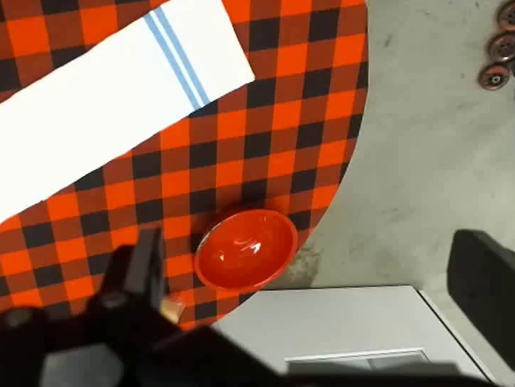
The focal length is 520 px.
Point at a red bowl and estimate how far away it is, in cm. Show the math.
Location: (246, 252)
Edge pixels: (202, 281), (289, 219)
Size in pixels = sqrt((289 - 202)**2 + (281 - 219)**2) = 107 px
Real size ~ 16.5 cm
Depth = focal length * real size / size in pixels = 520 * 16.5 / 107 = 80.2 cm
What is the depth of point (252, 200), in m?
0.81
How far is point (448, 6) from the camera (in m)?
1.62
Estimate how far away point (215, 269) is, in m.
0.83
